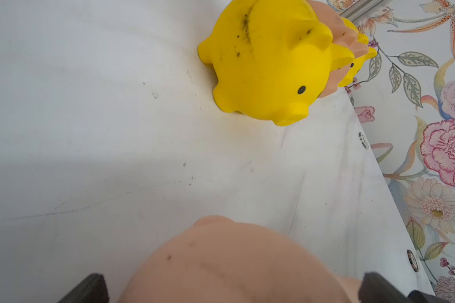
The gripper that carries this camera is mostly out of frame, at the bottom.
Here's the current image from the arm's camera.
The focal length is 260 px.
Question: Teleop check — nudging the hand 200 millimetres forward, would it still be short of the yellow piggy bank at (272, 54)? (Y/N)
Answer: N

